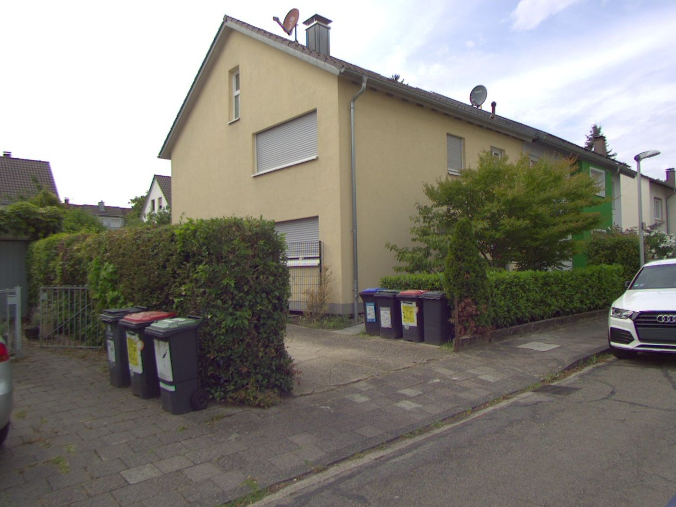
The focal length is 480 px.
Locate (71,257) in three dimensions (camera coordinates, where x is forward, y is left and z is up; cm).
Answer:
(882, 507, -7)

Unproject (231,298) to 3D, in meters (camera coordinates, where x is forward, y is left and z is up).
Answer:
(5.06, 1.15, -0.46)

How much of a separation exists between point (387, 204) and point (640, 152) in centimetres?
778

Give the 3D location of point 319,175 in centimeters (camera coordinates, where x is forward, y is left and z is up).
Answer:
(1205, 48, 189)

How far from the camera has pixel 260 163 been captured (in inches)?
557

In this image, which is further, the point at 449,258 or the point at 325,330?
the point at 325,330

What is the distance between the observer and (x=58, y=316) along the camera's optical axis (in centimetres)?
847

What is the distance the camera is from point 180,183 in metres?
17.8

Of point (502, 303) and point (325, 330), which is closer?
point (502, 303)

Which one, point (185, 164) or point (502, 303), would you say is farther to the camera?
point (185, 164)

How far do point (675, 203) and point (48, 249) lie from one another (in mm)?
36812

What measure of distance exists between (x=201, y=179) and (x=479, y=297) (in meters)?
11.5

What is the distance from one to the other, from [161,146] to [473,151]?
457 inches

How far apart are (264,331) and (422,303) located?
10.8 feet

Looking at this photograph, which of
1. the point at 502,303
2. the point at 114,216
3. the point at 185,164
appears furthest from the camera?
the point at 114,216

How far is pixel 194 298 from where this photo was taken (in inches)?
207

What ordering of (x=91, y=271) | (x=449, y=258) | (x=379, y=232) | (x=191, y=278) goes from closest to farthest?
(x=191, y=278)
(x=91, y=271)
(x=449, y=258)
(x=379, y=232)

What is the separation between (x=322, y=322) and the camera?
10.7m

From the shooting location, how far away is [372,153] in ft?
40.4

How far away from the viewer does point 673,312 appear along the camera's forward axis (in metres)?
6.97

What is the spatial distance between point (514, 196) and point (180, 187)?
12.2m

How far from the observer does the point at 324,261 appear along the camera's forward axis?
39.0ft

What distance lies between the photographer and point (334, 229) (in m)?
11.7
